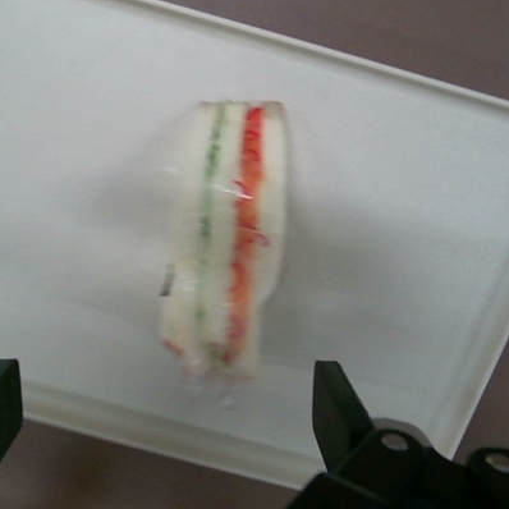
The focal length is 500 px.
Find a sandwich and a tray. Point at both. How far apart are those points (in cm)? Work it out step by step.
Sandwich: at (224, 241), depth ≈ 25.4 cm
Tray: at (14, 151), depth ≈ 28.9 cm
Gap across the image ≈ 13.1 cm
Depth gap = 28.9 − 25.4 = 3.5 cm
Straight-line distance = √(gap across the image² + depth gap²) = √(13.1² + 3.5²) = 13.6 cm
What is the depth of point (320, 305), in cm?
30.2
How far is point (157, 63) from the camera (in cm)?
27.4
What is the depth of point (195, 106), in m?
0.279
